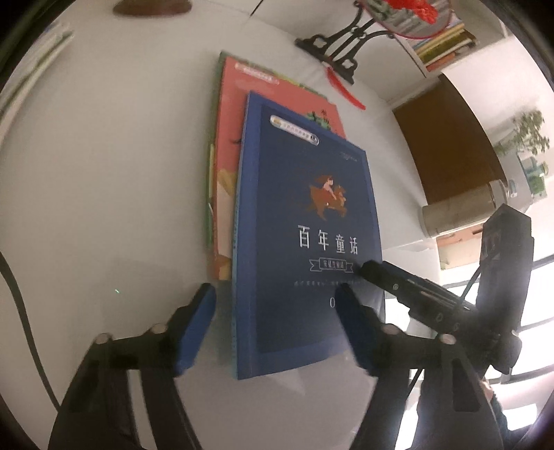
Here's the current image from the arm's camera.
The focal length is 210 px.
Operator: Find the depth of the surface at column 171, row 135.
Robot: around 13.1 cm
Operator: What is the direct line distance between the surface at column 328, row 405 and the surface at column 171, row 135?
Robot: around 26.2 cm
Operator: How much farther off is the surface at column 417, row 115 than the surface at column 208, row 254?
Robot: around 33.4 cm
